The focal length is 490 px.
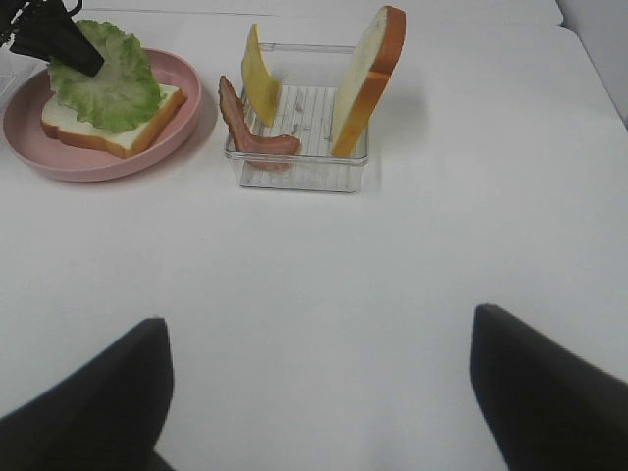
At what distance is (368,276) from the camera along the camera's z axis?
416 millimetres

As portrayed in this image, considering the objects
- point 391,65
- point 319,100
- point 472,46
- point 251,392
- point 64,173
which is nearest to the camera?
point 251,392

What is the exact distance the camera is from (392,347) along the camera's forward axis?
1.226ft

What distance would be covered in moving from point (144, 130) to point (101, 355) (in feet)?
1.46

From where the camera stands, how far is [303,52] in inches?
22.24

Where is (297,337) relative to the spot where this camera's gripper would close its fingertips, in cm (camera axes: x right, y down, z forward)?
(-1.3, 6.2, 26.0)

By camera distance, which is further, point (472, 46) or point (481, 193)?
point (472, 46)

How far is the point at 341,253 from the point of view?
431 mm

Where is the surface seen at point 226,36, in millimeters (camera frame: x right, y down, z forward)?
(-118, -242, 662)

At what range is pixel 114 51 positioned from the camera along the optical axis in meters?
0.49

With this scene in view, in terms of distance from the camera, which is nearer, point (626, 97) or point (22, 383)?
point (22, 383)

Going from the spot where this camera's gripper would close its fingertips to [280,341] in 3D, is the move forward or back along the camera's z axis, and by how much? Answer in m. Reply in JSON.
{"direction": "forward", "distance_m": 0.258}

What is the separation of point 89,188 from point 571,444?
0.49m

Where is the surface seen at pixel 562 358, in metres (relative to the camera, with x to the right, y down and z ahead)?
(0.046, 0.026, 0.091)

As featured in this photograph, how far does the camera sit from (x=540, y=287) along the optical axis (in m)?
0.41

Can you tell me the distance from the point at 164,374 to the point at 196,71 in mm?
557

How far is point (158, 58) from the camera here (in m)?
0.58

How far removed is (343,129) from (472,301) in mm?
197

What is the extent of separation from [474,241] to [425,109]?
19.0 cm

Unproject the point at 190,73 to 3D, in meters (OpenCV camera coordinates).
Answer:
(-0.140, -0.164, 0.563)

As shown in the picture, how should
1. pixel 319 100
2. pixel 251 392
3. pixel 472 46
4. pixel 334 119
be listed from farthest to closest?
pixel 472 46, pixel 319 100, pixel 334 119, pixel 251 392

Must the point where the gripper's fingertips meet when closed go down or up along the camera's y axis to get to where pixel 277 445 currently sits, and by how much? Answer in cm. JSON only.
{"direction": "down", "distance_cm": 12.2}

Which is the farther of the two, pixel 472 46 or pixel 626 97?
pixel 472 46

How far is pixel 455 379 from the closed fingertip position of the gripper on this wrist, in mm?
273

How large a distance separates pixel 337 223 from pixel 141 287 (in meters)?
0.18

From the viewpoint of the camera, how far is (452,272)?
0.42 metres

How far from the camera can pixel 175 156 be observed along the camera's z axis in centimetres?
51.4
